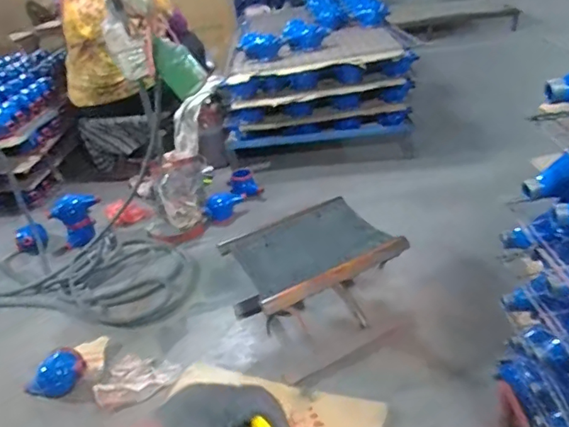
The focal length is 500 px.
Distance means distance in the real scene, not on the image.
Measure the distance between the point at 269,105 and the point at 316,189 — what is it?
0.343 meters

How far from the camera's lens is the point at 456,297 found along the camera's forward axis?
1.112 meters

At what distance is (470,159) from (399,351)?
3.274ft

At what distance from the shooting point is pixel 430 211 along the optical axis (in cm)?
163.8

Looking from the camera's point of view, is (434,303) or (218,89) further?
(218,89)

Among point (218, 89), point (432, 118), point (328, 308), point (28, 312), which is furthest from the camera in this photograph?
point (432, 118)

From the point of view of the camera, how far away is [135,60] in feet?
4.242

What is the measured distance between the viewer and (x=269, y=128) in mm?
1817

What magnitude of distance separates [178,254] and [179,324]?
27.7cm

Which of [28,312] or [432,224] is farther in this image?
[432,224]

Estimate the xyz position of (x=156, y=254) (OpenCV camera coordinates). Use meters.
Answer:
(-0.389, 0.125, 1.504)

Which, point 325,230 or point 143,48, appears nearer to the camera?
point 325,230

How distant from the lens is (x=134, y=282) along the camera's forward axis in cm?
140.3

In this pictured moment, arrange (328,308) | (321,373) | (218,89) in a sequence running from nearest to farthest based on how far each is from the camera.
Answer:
(321,373) < (328,308) < (218,89)

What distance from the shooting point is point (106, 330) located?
1.228 meters

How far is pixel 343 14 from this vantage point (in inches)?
82.08

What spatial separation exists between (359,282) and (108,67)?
1190 mm

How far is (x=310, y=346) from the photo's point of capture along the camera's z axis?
1.125m

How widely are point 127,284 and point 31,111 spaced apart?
948 millimetres

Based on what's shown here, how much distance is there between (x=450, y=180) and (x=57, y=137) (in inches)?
58.08

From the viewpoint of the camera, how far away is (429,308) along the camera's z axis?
3.693ft

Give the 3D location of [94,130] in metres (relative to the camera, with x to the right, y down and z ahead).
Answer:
(-0.725, -0.316, 1.893)

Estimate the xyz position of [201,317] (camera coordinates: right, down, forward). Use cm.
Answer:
(-20.9, 26.0, 124.2)
